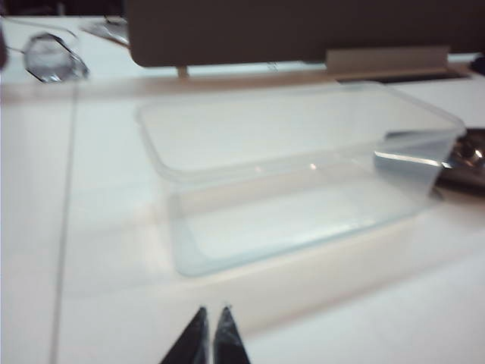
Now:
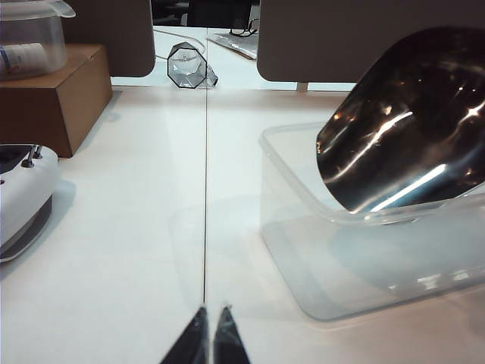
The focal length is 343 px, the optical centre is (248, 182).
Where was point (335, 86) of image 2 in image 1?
[219, 71]
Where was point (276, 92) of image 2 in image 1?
[156, 80]
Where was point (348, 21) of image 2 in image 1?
[215, 3]
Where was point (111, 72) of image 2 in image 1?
out of view
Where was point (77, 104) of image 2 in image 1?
out of view
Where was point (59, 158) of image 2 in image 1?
out of view
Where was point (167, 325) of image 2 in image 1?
[21, 339]
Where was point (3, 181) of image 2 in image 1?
out of view
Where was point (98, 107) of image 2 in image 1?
out of view
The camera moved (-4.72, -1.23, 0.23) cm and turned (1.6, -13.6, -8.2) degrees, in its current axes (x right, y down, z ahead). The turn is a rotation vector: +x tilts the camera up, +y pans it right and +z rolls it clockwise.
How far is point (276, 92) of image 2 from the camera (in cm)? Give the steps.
Same point in image 1: (156, 80)
Lens distortion: small
Without the rotation = (156, 80) rotated by (-1.6, 13.6, 8.2) degrees = (254, 87)
Disparity in x = 254 - 276 = -22 px
Pixels from centre = 254 - 248 = 6 px
Depth = (focal length * move right - pixels from centre * move ahead) / disparity = (343 * (-4.72) - 6 * 0.23) / (-22) = (-1618.96 - 1.38) / (-22) = -1620.34 / (-22) = 73.7 cm
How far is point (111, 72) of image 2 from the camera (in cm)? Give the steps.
Same point in image 1: out of view, so can't triangulate
Depth by eye ≈ 67.0 cm
